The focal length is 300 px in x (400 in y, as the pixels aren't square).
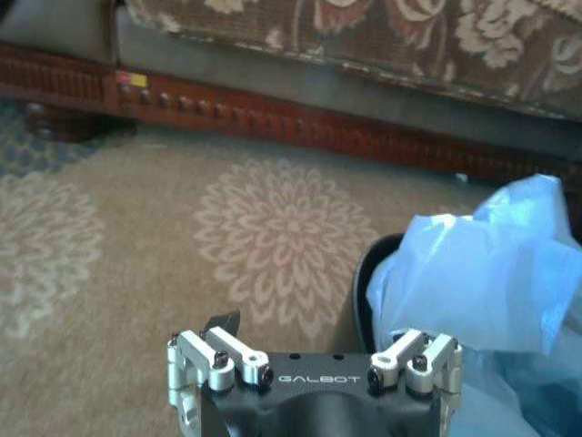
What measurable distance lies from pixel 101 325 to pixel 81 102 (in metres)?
0.384

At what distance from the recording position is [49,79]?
23.34 inches

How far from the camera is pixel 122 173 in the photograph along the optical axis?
67.1 centimetres

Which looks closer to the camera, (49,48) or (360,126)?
(49,48)

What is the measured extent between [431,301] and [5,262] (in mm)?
627

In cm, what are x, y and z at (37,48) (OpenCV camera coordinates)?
(-50.5, -25.3, 57.7)

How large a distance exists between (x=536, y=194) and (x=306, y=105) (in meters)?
0.583

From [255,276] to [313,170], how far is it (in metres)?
0.368

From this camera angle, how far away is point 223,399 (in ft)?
0.384

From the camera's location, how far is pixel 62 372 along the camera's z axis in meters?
0.402

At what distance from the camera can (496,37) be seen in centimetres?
65.0

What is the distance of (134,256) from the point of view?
0.545 metres

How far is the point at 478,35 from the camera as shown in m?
0.639

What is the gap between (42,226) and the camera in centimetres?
53.5

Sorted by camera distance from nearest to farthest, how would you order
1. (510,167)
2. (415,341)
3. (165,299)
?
(415,341) < (165,299) < (510,167)

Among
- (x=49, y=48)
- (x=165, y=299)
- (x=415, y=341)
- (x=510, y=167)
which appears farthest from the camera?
(x=510, y=167)

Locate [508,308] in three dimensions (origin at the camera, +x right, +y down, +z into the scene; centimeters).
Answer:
(13.5, 4.1, 18.7)

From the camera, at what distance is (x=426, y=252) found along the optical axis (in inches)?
7.67

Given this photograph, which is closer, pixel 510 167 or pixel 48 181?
pixel 48 181

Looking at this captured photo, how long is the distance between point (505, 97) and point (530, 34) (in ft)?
0.350

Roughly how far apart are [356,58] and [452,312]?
0.518 meters

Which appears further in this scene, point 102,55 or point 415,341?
point 102,55

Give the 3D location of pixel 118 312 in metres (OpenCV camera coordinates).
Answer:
(-0.284, 0.110, 0.472)
